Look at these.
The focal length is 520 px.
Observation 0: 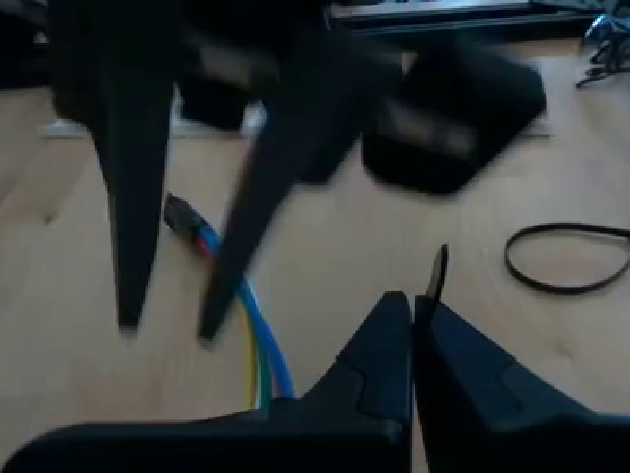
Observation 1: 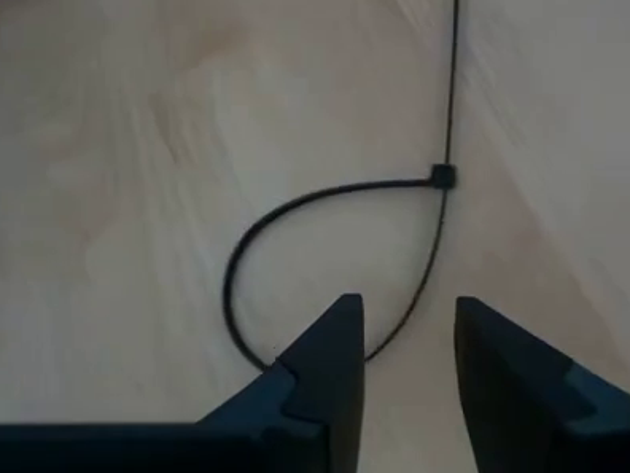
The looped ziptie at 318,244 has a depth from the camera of 6.4 inches.
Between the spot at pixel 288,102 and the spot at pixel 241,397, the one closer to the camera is the spot at pixel 241,397.
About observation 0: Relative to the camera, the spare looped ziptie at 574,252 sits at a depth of 10.9 inches.
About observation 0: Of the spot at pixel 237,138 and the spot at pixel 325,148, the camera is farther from the spot at pixel 237,138.
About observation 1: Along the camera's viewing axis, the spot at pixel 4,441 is 1.5 inches out.
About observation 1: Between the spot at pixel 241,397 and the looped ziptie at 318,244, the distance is 3.8 inches.
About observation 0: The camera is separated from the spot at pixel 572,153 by 14.1 inches.
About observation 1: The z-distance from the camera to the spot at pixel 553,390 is 2.5 inches.
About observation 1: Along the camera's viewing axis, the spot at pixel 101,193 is 7.2 inches out.
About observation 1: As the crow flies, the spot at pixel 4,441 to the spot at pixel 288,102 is 5.7 inches.
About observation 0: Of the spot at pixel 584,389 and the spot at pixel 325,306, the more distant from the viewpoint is the spot at pixel 325,306.
